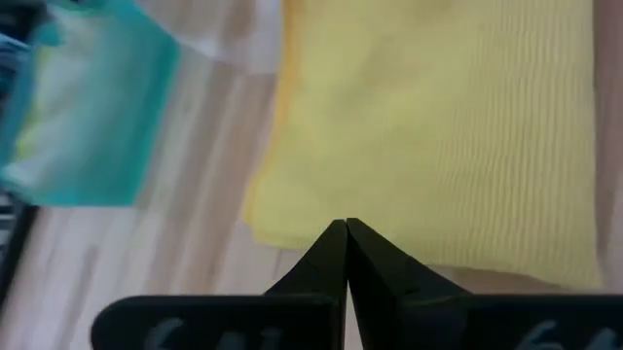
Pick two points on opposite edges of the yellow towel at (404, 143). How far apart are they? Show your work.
Actual size ≈ 15.0 cm
Opposite edges: (271, 143), (592, 143)
Apparent size = 592 - 271 = 321 px
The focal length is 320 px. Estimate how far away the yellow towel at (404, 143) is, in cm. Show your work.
Depth = focal length · actual size / apparent size = 320 · 15.0 / 321 = 15.0 cm
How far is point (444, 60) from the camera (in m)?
0.143
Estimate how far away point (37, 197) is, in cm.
26.7
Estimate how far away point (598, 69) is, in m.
0.114
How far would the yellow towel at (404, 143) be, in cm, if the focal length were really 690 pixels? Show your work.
Depth = focal length · actual size / apparent size = 690 · 15.0 / 321 = 32.2 cm
